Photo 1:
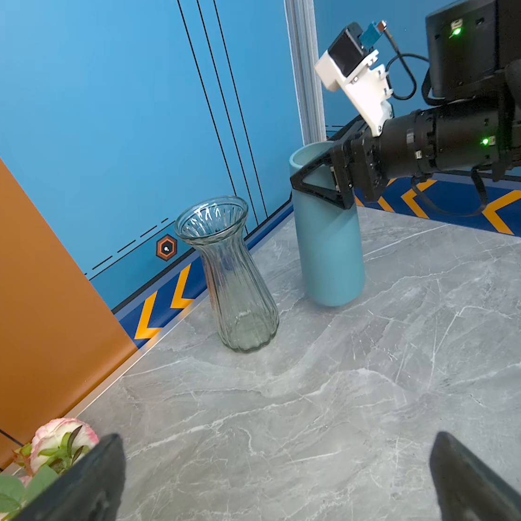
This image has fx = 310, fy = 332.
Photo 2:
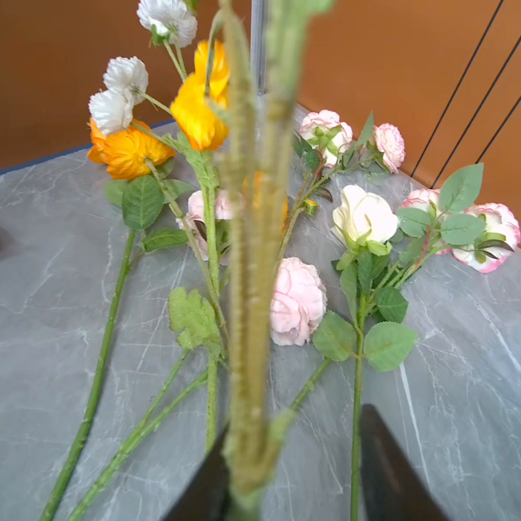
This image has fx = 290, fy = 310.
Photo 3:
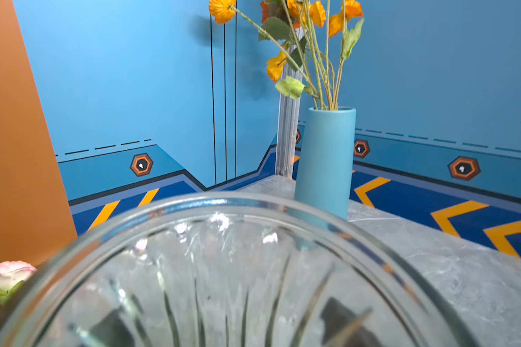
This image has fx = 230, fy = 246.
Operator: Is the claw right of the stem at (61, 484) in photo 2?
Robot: yes
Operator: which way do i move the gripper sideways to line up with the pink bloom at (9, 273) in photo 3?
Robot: left
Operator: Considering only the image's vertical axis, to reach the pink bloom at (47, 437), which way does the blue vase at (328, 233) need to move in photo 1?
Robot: down
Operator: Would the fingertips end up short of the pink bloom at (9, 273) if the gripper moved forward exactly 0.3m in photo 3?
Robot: no
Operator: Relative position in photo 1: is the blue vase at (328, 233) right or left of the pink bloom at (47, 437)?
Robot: right
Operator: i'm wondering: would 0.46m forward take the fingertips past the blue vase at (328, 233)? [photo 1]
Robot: yes
